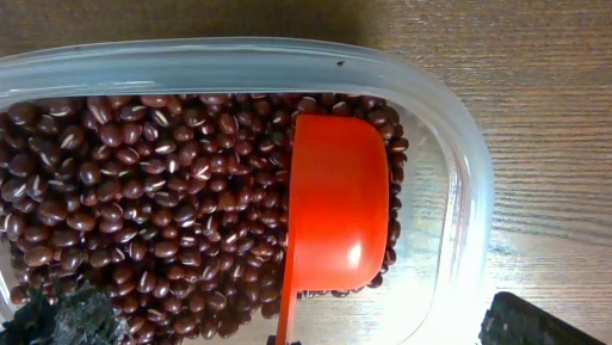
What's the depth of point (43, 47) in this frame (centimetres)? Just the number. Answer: 16.0
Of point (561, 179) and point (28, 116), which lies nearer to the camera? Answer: point (28, 116)
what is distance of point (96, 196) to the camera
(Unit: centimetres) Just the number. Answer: 11.6
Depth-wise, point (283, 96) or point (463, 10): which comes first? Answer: point (283, 96)
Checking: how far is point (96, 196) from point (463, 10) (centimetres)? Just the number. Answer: 15.0
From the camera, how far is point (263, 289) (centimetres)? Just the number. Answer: 14.3
